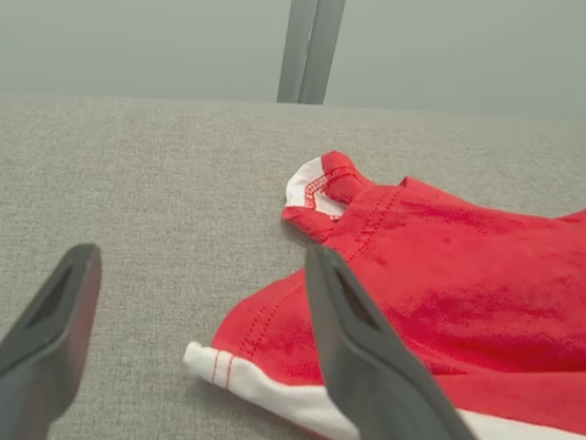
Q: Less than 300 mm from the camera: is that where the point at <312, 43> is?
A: Nope.
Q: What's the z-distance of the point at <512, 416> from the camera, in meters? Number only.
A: 0.184
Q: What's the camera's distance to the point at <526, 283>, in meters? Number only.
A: 0.218
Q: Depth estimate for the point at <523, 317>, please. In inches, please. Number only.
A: 8.5
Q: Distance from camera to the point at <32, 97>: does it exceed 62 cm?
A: Nope.
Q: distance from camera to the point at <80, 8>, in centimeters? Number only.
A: 63.0
